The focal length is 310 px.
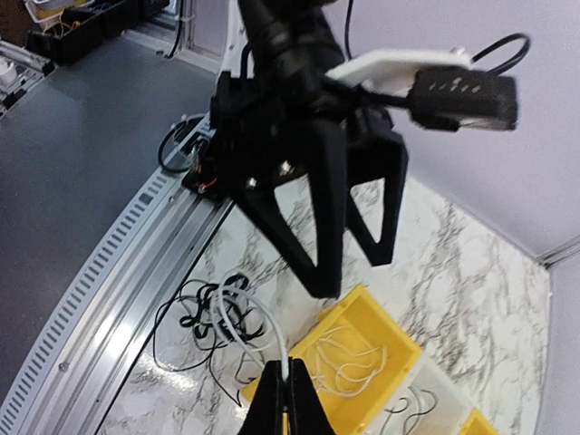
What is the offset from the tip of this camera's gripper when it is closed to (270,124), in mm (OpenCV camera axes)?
(-7, -93, 44)

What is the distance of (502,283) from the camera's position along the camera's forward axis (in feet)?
1.649

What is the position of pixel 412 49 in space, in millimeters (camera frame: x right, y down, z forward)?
(216, -274, 437)

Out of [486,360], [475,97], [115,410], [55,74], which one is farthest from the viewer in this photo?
[55,74]

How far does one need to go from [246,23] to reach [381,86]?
0.332 feet

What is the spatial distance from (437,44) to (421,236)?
32.4 cm

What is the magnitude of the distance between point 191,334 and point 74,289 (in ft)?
0.545

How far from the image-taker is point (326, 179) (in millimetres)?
125

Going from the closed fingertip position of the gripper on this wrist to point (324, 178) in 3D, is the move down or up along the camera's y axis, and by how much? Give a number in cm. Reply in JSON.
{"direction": "up", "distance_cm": 6.7}

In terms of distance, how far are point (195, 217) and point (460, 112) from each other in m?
0.371

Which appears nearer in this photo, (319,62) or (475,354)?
(319,62)

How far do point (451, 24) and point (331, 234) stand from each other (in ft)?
1.487

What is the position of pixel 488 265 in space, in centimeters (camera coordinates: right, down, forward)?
(40.1, 9.8, 51.2)

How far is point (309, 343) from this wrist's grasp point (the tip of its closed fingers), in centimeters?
22.4

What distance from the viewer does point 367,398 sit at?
1.005 ft

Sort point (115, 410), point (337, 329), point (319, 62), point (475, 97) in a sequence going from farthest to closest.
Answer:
point (337, 329) > point (115, 410) > point (319, 62) > point (475, 97)

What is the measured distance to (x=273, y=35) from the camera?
0.161m

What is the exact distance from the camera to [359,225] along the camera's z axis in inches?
8.30

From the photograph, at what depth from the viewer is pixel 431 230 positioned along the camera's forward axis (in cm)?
51.4

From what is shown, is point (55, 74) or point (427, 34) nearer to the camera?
point (427, 34)

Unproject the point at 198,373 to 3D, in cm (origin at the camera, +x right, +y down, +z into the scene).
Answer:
(-9.9, 18.8, 33.0)

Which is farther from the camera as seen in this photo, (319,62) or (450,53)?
(319,62)

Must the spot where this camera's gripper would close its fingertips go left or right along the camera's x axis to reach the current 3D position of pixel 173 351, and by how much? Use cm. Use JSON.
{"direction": "left", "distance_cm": 13.1}

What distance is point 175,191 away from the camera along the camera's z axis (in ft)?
1.424

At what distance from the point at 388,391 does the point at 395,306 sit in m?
0.158

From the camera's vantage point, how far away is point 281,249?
153 mm

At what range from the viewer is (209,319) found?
1.189 feet
